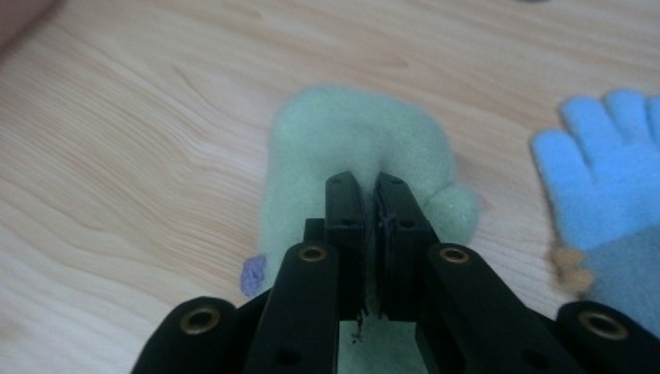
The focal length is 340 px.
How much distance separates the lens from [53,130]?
18.5 centimetres

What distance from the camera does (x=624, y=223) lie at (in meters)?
0.141

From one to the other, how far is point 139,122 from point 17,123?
70mm

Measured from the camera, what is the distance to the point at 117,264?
0.154 meters

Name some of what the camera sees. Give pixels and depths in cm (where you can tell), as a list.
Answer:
- blue glove (601, 178): 15.1 cm
- green mitten (354, 148)

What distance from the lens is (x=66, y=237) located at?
0.160 metres

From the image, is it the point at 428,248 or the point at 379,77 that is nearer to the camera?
the point at 428,248

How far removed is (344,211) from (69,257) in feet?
0.483

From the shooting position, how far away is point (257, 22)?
210 millimetres

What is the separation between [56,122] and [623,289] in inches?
11.04

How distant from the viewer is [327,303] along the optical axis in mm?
57

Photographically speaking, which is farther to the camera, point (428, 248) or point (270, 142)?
point (270, 142)

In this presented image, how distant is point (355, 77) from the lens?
191 mm

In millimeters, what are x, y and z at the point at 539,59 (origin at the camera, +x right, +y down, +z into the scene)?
(120, -73, 190)

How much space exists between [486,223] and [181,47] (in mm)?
198

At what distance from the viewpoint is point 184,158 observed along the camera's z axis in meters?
0.175

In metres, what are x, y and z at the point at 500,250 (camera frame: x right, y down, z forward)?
(0.077, 0.028, 0.150)
